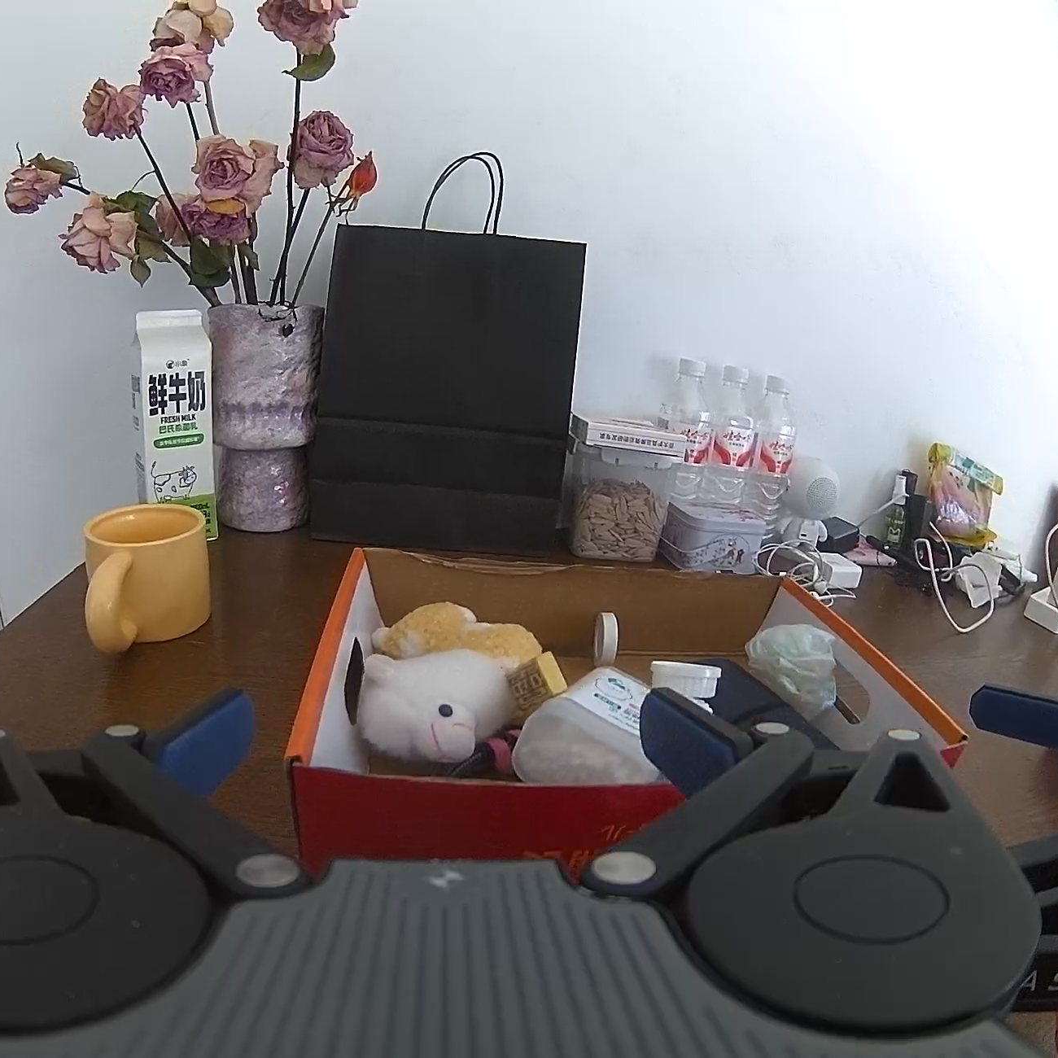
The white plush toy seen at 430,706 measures 0.08 m across.
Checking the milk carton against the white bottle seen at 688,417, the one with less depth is the milk carton.
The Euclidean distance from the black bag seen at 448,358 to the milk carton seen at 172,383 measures 0.27 m.
